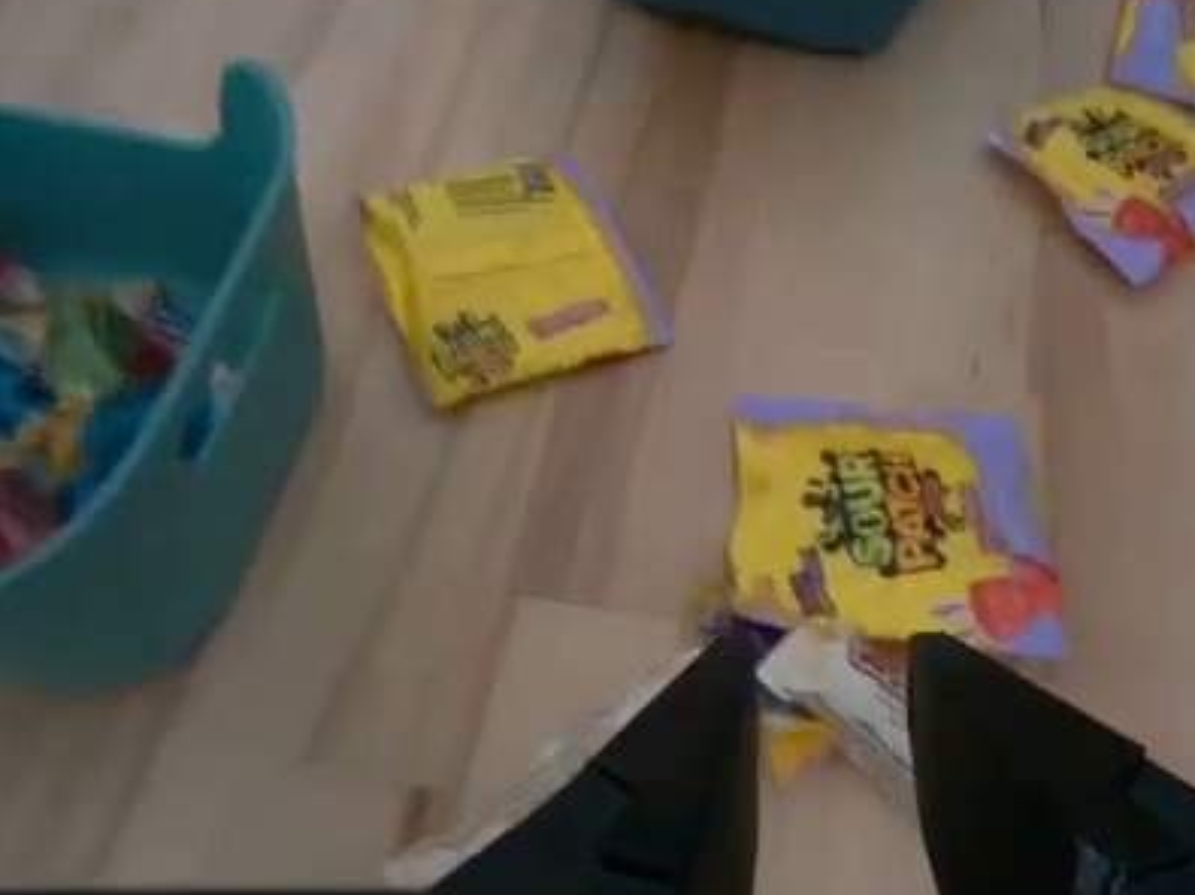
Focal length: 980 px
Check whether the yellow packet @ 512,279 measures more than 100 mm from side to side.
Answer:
No
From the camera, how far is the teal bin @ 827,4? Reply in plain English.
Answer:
Somewhere near 331 mm.
